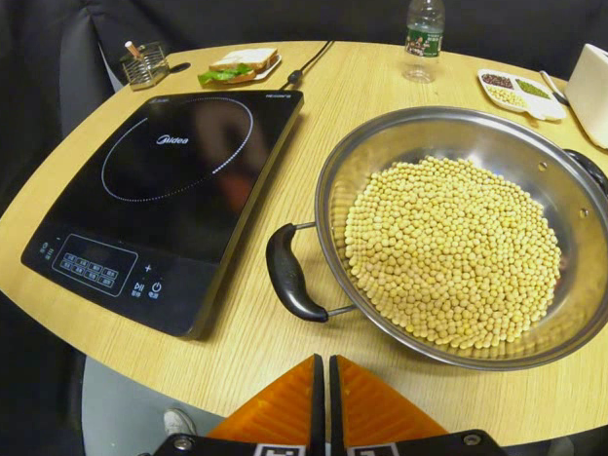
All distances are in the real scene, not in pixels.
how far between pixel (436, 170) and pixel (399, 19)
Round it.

roughly 54 centimetres

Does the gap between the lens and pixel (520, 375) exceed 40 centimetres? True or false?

false

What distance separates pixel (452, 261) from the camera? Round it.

Around 25 centimetres.

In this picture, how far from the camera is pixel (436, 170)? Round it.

That's 31 centimetres.

